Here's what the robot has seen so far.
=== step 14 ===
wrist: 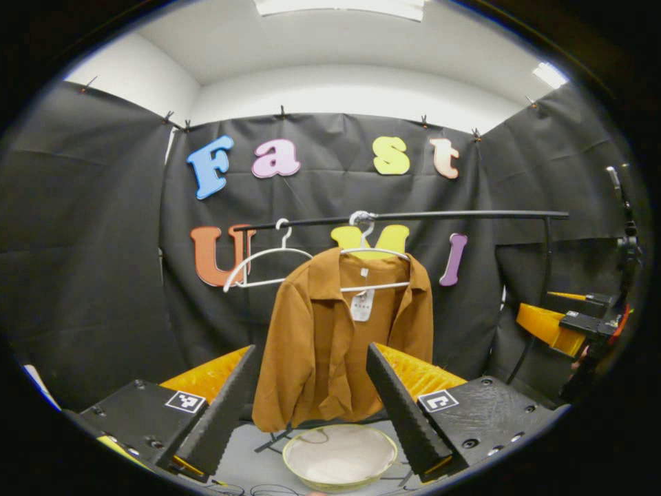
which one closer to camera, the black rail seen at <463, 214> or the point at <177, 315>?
the black rail seen at <463, 214>
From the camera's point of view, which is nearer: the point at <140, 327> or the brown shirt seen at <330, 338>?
the brown shirt seen at <330, 338>
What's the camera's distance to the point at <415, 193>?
about 89.0 cm
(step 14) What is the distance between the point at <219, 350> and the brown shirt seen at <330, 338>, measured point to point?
about 76.9 cm
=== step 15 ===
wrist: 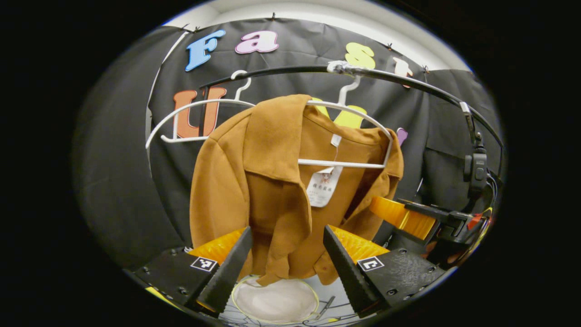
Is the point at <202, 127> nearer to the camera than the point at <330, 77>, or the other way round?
the point at <202, 127>
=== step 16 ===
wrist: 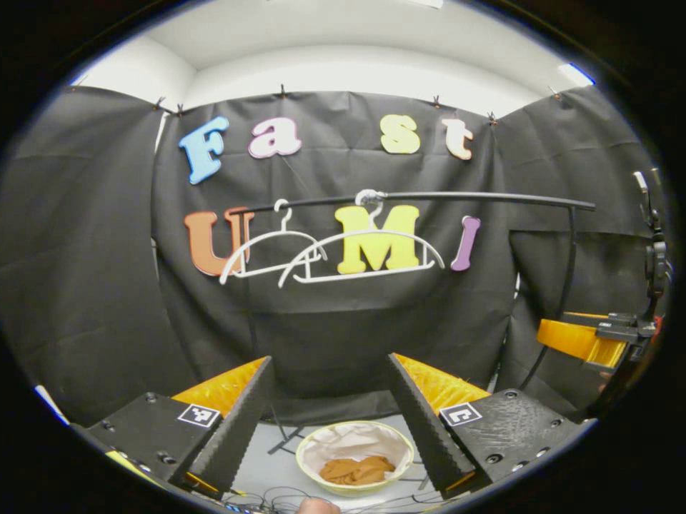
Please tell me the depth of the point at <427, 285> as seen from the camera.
about 87.9 cm
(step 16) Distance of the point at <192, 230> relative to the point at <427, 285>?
about 98.7 cm
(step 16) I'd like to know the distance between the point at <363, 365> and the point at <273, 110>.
about 134.3 cm
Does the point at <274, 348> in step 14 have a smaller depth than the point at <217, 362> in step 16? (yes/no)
yes
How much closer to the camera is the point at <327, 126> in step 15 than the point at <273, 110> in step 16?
58.9 cm
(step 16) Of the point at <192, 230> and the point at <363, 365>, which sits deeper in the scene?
the point at <363, 365>
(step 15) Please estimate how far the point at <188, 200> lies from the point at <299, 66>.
about 88.7 cm
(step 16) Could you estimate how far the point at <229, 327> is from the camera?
about 82.0 cm
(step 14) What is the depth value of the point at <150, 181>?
about 75.8 cm
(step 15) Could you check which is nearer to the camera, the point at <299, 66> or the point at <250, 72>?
the point at <299, 66>
